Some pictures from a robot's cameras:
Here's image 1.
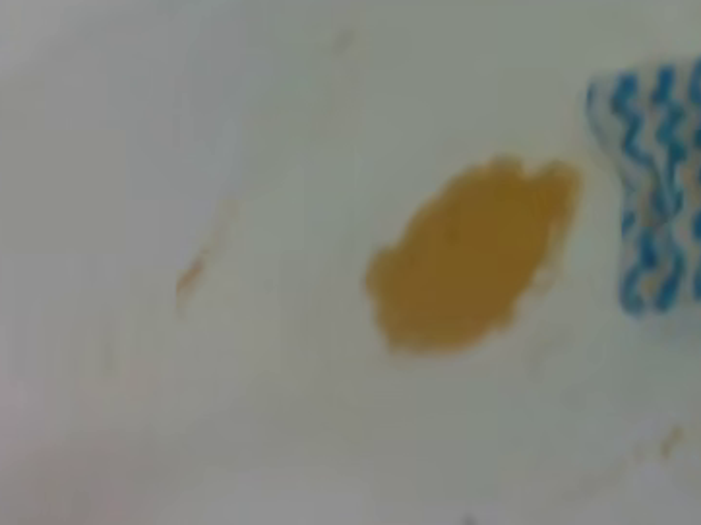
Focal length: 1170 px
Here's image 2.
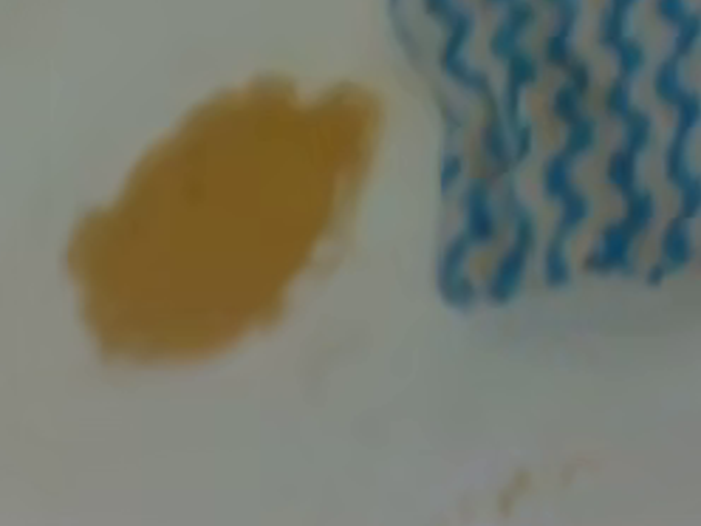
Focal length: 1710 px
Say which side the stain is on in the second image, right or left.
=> left
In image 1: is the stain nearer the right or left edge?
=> right
